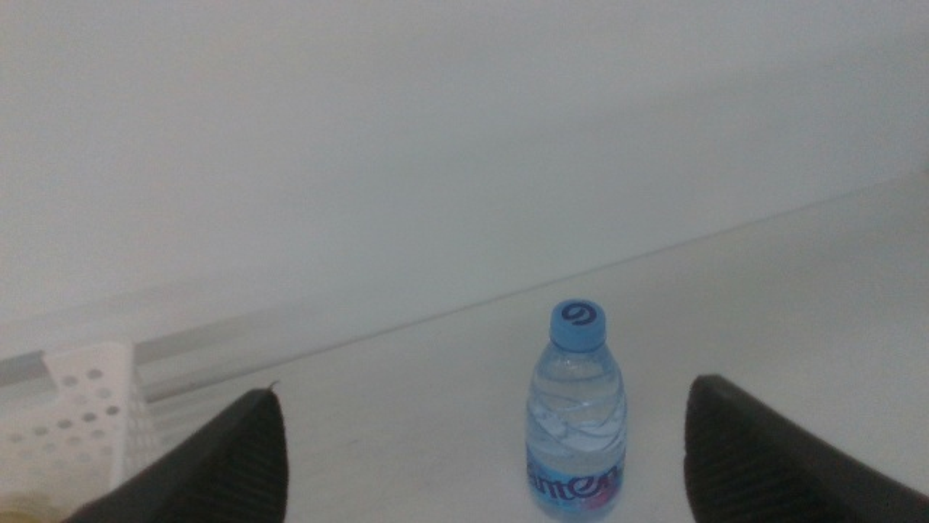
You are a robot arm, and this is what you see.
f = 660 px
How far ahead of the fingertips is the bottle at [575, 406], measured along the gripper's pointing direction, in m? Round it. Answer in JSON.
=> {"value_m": 0.22}
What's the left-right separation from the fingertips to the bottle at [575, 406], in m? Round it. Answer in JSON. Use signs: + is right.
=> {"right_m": 0.06}
